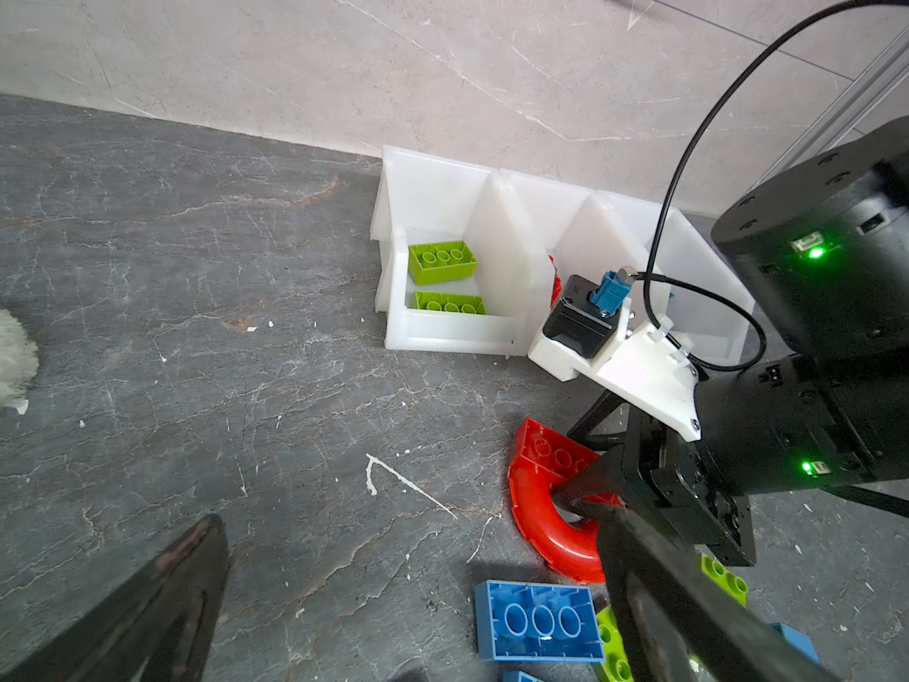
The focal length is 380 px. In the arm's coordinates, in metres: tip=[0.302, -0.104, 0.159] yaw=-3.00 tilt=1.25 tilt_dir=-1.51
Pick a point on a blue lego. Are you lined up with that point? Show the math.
Blue lego: at (534, 621)
Going straight down, the gripper lands at: (345, 636)
Error right in the image ~ 0.096 m
Error up in the image ~ 0.006 m
Image right, in the arm's axes = (cos(yaw), sin(yaw)) = (cos(-3.00), sin(-3.00)) = (-0.990, -0.141)
Image up, in the arm's axes = (-sin(yaw), cos(yaw)) = (0.141, -0.990)
Move = error right * image right + error up * image up = 0.096 * (-0.990, -0.141) + 0.006 * (0.141, -0.990) = (-0.094, -0.019) m
New position = tip + move = (0.302, -0.104) + (-0.094, -0.019) = (0.208, -0.123) m
Length of the move = sqrt((-0.094)**2 + (-0.019)**2) = 0.096 m
Lined up (within 0.02 m)? 0.096 >= 0.02, so no
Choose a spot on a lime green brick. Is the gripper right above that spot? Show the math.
Lime green brick: at (439, 261)
Going straight down, the gripper lands at: (345, 636)
Error right in the image ~ 0.052 m
Error up in the image ~ 0.263 m
Image right, in the arm's axes = (cos(yaw), sin(yaw)) = (cos(-3.00), sin(-3.00)) = (-0.990, -0.141)
Image up, in the arm's axes = (-sin(yaw), cos(yaw)) = (0.141, -0.990)
Move = error right * image right + error up * image up = 0.052 * (-0.990, -0.141) + 0.263 * (0.141, -0.990) = (-0.014, -0.268) m
New position = tip + move = (0.302, -0.104) + (-0.014, -0.268) = (0.288, -0.372) m
Length of the move = sqrt((-0.014)**2 + (-0.268)**2) = 0.268 m
Lined up (within 0.02 m)? 0.268 >= 0.02, so no
